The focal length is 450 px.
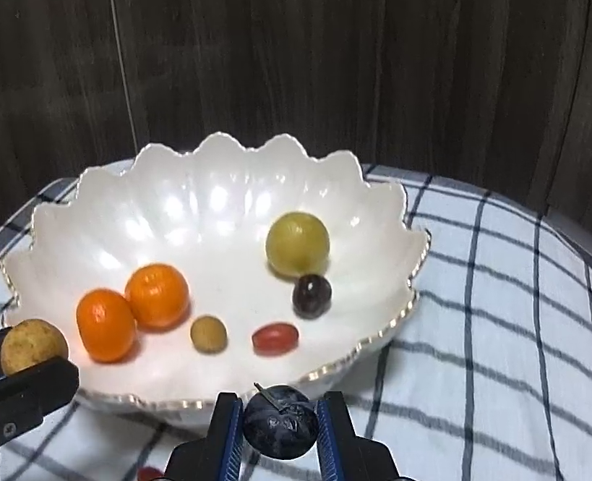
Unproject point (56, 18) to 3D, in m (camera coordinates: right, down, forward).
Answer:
(-0.307, -0.300, 0.472)

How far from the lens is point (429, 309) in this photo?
0.308 meters

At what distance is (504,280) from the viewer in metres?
0.329

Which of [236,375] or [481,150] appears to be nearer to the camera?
[236,375]

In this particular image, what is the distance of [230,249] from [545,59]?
43.5 centimetres

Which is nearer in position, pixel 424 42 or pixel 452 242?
pixel 452 242

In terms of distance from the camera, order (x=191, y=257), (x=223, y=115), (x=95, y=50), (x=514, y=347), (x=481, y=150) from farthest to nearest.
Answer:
(x=223, y=115) > (x=481, y=150) > (x=95, y=50) > (x=191, y=257) > (x=514, y=347)

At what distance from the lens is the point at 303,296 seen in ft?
0.957

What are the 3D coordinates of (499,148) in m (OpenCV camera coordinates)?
(0.283, -0.133, 0.569)

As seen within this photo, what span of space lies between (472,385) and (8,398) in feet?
0.816

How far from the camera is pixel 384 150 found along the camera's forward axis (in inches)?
32.49

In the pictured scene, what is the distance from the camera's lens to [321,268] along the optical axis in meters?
0.324

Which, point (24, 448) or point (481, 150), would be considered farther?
point (481, 150)

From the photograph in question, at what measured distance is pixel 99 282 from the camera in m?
0.321

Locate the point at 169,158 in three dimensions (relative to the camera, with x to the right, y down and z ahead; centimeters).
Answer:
(-11.3, -7.6, 38.7)

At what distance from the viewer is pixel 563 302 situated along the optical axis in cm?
30.6

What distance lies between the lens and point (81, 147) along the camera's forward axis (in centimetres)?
58.5

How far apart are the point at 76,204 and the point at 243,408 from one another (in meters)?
0.279

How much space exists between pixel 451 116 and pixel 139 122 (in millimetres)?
464

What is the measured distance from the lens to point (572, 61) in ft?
1.369

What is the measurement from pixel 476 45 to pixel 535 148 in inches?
6.42

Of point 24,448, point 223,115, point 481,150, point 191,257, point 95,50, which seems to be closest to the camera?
point 24,448

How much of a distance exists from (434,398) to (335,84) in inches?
23.76
